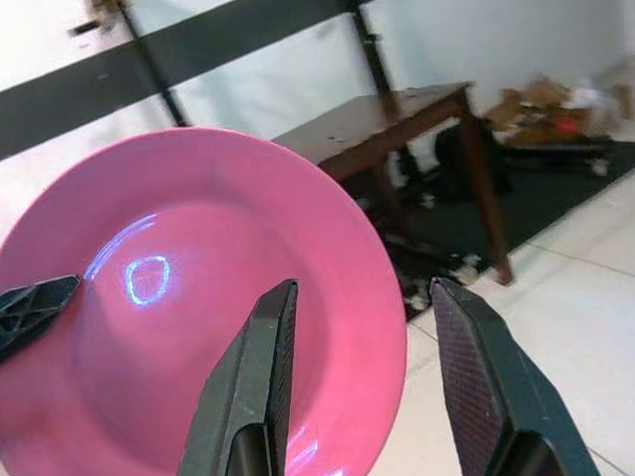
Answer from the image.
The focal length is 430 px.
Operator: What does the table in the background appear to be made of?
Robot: The table appears to be made of wood.
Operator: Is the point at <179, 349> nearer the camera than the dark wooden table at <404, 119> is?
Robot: yes
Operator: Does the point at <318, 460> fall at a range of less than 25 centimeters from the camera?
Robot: yes
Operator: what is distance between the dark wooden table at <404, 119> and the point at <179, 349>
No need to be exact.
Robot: About 94 centimeters.
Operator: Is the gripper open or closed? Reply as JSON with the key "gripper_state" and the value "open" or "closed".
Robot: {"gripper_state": "open"}
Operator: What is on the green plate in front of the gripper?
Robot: The plate is pink, and it's empty.
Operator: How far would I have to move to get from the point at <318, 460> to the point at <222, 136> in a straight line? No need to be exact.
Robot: About 14 centimeters, straight-line.
